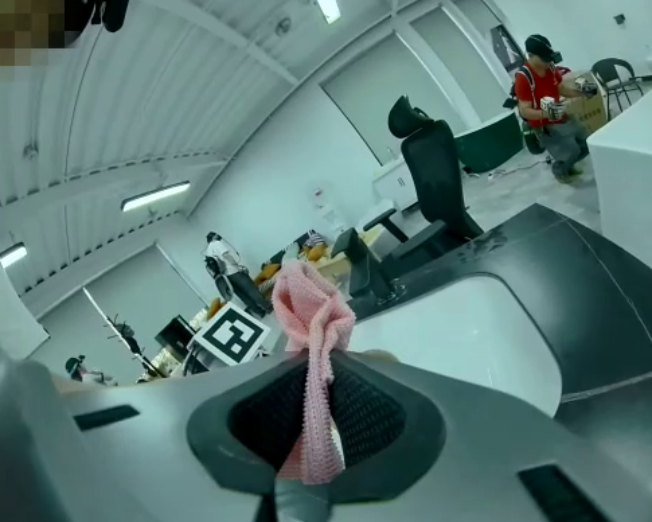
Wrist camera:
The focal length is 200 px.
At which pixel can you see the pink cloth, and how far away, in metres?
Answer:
(312, 310), 0.11 m
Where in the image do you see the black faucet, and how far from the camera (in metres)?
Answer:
There isn't a black faucet in this view.
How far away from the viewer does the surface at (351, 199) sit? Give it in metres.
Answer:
3.27 m, roughly.
